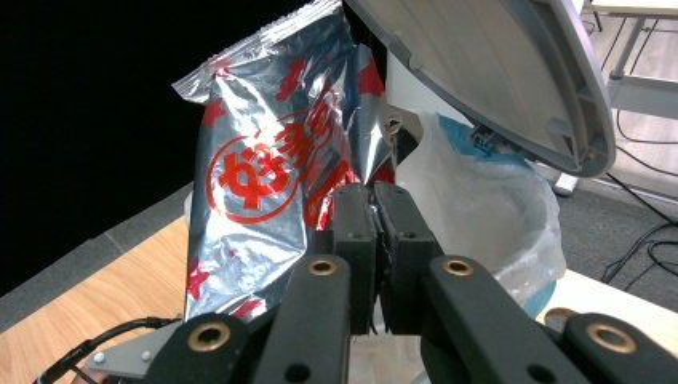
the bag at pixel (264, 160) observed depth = 140 mm
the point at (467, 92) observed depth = 227 mm
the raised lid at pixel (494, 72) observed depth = 174 mm
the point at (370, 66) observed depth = 154 mm
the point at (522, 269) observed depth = 164 mm
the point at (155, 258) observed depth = 517 mm
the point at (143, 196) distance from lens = 1397 mm
